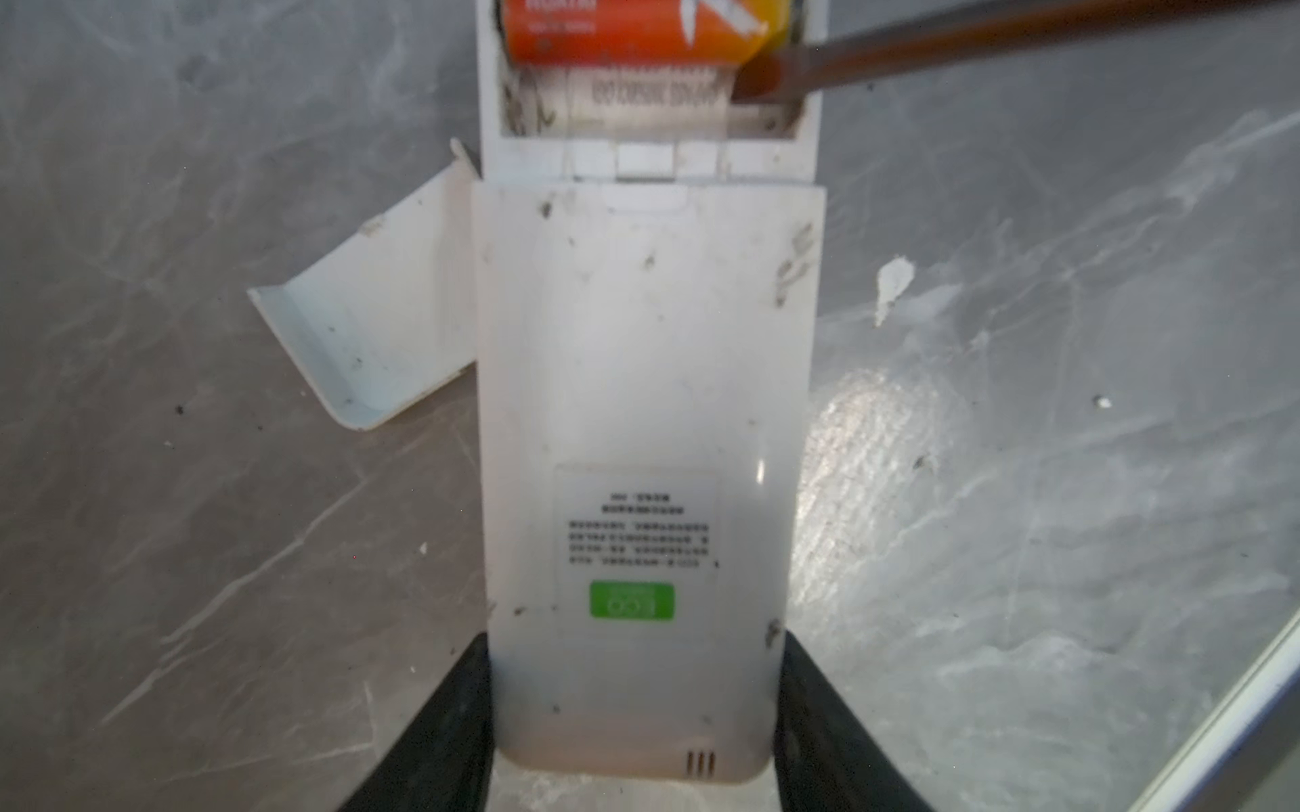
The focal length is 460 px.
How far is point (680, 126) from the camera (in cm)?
7.3
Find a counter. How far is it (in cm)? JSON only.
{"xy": [210, 562], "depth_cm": 12.6}
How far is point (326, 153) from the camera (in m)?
0.10
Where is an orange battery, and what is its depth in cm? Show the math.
Location: (634, 31)
Edges: (505, 34), (789, 34)
Span in pixels = 789 - 505 = 284 px
Actual span ≈ 4.2 cm
Depth = focal length · actual span / span in pixels = 460 · 4.2 / 284 = 6.8 cm
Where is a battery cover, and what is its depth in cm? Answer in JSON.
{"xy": [373, 323], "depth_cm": 10.7}
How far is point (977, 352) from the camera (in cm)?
10.0
